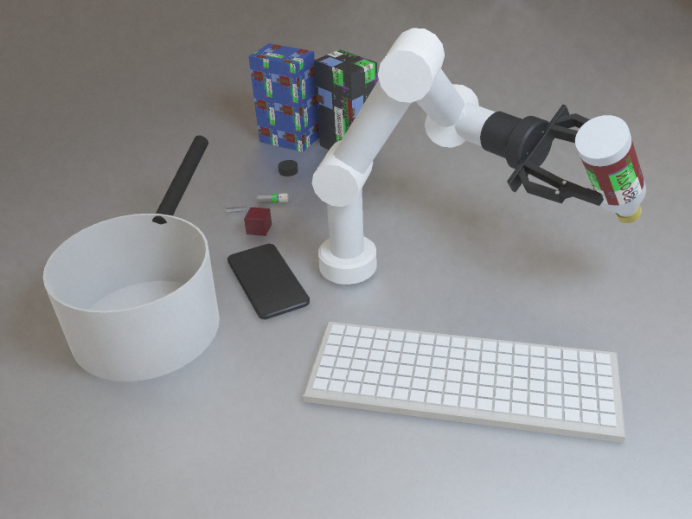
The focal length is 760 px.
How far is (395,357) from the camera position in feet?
3.01

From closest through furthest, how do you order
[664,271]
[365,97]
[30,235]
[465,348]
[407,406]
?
1. [407,406]
2. [465,348]
3. [664,271]
4. [30,235]
5. [365,97]

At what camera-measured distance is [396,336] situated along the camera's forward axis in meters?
0.95

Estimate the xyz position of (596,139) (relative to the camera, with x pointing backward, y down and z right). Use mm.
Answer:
(-819, -129, 270)

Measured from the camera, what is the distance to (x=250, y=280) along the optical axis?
1.06m

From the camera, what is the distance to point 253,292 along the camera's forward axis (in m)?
1.04

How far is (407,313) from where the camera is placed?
100.6 centimetres

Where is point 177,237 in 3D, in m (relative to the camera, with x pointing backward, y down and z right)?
(-1.023, -0.030, -0.227)

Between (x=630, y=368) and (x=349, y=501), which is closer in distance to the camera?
(x=349, y=501)

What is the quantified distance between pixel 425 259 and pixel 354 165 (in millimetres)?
214

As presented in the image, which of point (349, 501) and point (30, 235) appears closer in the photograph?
point (349, 501)

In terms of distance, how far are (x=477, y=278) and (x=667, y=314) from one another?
249mm

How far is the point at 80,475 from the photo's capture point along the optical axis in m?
0.82

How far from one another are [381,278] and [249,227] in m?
0.23

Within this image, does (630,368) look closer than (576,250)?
Yes

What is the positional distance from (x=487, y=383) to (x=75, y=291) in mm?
546

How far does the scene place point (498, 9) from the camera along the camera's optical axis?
1.90 meters

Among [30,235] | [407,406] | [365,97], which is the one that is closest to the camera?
[407,406]

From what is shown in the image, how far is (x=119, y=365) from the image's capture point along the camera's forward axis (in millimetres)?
912

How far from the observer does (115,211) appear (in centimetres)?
123.5

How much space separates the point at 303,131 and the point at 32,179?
481 millimetres

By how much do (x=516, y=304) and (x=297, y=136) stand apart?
53.6 centimetres

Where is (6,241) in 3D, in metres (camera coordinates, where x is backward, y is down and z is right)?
(-1.180, -0.028, -0.528)
